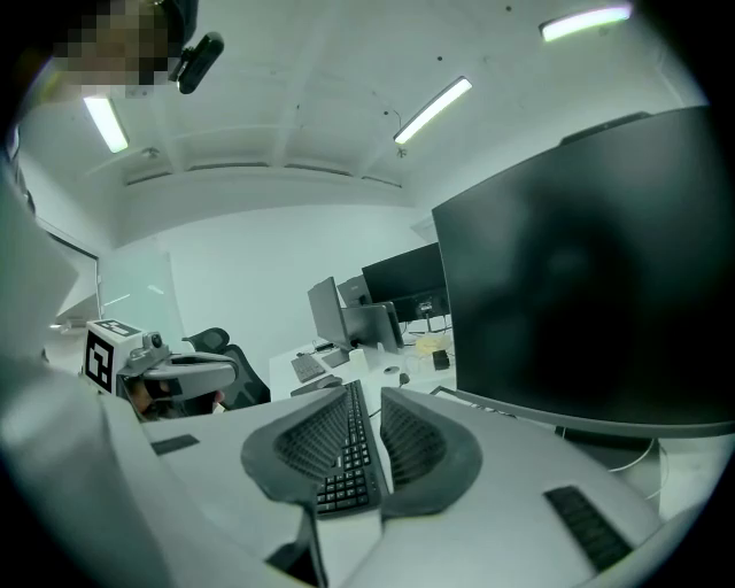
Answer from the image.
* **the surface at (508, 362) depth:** 18 centimetres
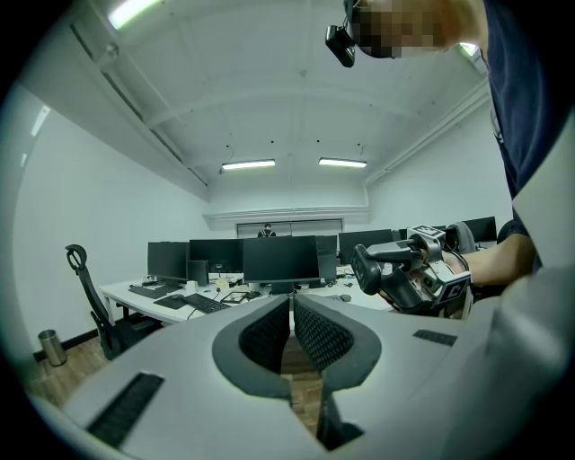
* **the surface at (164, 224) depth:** 214 centimetres
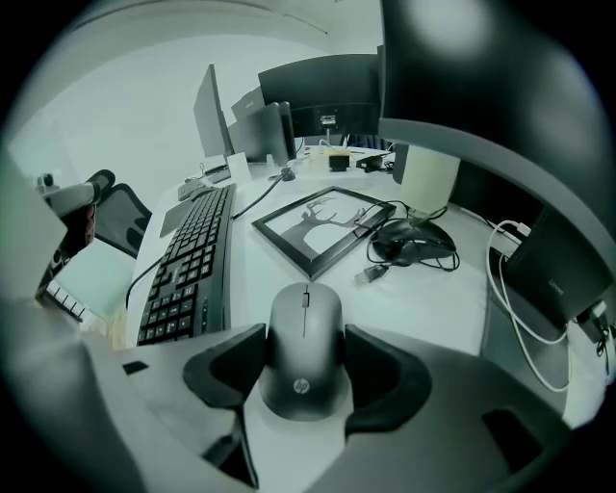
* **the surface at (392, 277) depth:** 14 centimetres
